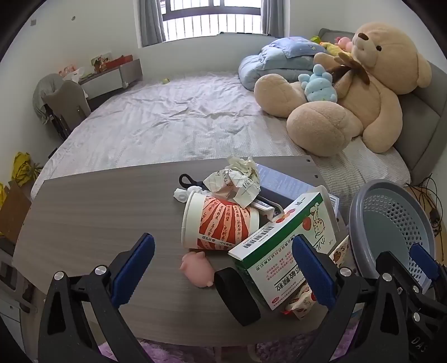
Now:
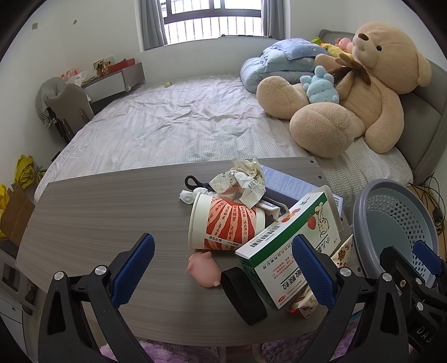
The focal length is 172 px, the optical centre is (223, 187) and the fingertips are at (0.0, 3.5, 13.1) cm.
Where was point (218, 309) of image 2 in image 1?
[212, 309]
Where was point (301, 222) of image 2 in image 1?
[295, 223]
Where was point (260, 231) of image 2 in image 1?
[254, 232]
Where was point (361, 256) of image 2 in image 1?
[357, 257]
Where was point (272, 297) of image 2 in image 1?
[265, 299]
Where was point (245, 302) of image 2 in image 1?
[238, 304]
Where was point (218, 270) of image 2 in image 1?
[211, 271]
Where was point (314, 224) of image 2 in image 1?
[309, 224]
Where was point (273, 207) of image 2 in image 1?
[267, 207]
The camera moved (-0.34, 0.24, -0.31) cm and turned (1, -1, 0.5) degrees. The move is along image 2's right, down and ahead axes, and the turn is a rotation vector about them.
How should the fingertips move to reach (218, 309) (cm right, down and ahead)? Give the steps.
Match in image 1: (212, 309)
Lens distortion: too large to triangulate
Estimated depth ≈ 16.4 cm
Right of the camera ≈ -0.6 cm
Down from the camera ≈ 14.3 cm
From the fingertips = (right, down, depth) − fingertips = (-0.6, 14.3, 16.4) − (0.0, 3.5, 13.1) = (-0.6, 10.8, 3.3) cm
Between the fingers? no
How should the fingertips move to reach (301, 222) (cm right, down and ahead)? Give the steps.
Match in image 1: (295, 223)
Lens distortion: small
Without the rotation = (295, 223) rotated by (-1, 1, -0.5) degrees = (299, 226)
Disparity in y = 226 − 222 = 4 px, too small to triangulate
Estimated depth ≈ 16.3 cm
Right of the camera ≈ 8.0 cm
Down from the camera ≈ 3.7 cm
From the fingertips = (right, down, depth) − fingertips = (8.0, 3.7, 16.3) − (0.0, 3.5, 13.1) = (8.0, 0.2, 3.2) cm
Between the fingers? no
